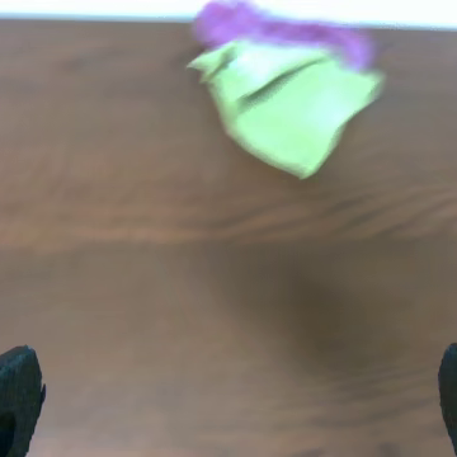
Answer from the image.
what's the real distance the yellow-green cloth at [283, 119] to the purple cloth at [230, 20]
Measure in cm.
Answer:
~16.6cm.
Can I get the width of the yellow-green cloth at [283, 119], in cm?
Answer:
~11.7cm.
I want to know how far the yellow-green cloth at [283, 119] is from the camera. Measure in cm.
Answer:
~43.3cm.
